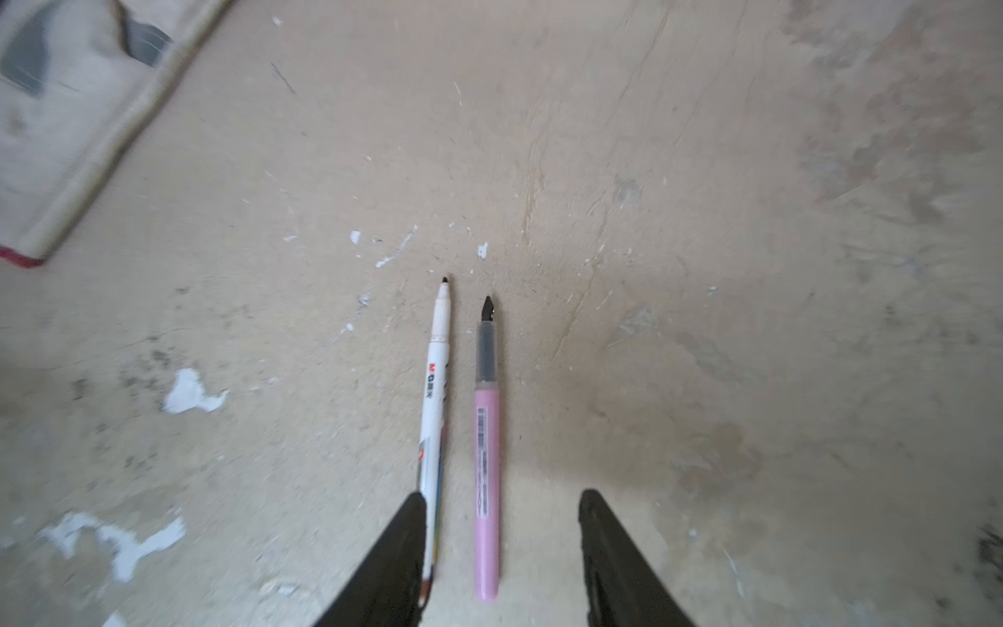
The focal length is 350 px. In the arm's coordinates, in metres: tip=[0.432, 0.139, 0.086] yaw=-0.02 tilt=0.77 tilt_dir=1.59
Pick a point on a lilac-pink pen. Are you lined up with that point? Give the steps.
Lilac-pink pen: at (486, 467)
Spot straight below the gripper: (506, 480)
Error right in the picture: about -0.009 m
Error up in the picture: about 0.005 m
Picture right, in the arm's axes = (cos(yaw), sin(yaw)) = (cos(-0.02), sin(-0.02)) = (1.000, -0.020)
Picture up, in the arm's axes = (-sin(yaw), cos(yaw)) = (0.020, 1.000)
Move = error right * picture right + error up * picture up = -0.009 * (1.000, -0.020) + 0.005 * (0.020, 1.000) = (-0.009, 0.005) m
Goal = tip + move = (0.432, 0.139) + (-0.009, 0.005) = (0.423, 0.144) m
Distance to move = sqrt((-0.009)^2 + 0.005^2) = 0.010 m
Lined up (within 0.02 m)? 0.010 < 0.02, so yes
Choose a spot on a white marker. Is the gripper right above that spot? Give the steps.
White marker: at (434, 402)
Spot straight below the gripper: (506, 480)
Error right in the picture: about -0.033 m
Error up in the picture: about 0.031 m
Picture right, in the arm's axes = (cos(yaw), sin(yaw)) = (cos(-0.02), sin(-0.02)) = (1.000, -0.020)
Picture up, in the arm's axes = (-sin(yaw), cos(yaw)) = (0.020, 1.000)
Move = error right * picture right + error up * picture up = -0.033 * (1.000, -0.020) + 0.031 * (0.020, 1.000) = (-0.032, 0.032) m
Goal = tip + move = (0.432, 0.139) + (-0.032, 0.032) = (0.400, 0.171) m
Distance to move = sqrt((-0.032)^2 + 0.032^2) = 0.045 m
Lined up (within 0.02 m)? 0.045 >= 0.02, so no
